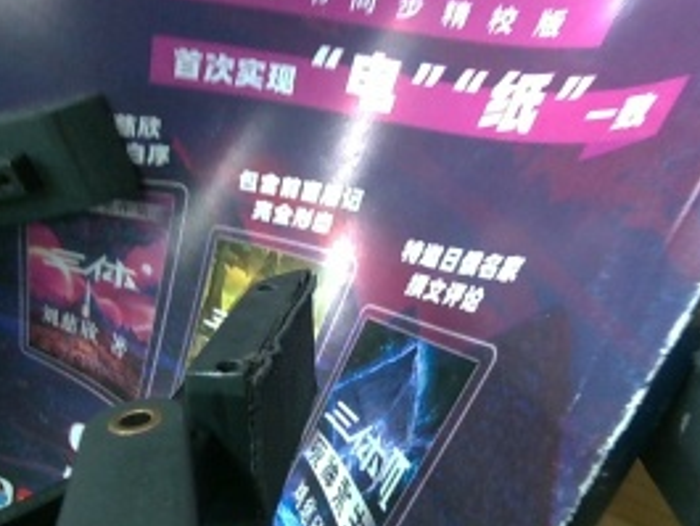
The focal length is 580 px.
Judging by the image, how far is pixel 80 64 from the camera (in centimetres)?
13.5

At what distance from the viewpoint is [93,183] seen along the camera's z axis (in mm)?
135

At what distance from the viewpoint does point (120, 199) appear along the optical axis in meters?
0.140

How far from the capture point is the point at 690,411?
0.228ft

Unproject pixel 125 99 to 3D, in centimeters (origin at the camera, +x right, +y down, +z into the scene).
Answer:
(-5.0, -3.7, 13.5)

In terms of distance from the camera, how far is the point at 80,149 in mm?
133

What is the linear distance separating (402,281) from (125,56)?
0.260ft

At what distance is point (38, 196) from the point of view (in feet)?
0.456

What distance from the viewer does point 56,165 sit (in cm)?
13.4

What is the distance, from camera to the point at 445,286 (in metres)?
0.111

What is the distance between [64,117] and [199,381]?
86mm

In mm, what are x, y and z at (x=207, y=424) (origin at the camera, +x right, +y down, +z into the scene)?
(-17, 20, 72)

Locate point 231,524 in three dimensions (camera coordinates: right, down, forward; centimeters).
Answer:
(-1.5, 3.5, 7.7)

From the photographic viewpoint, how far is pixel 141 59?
5.21 inches
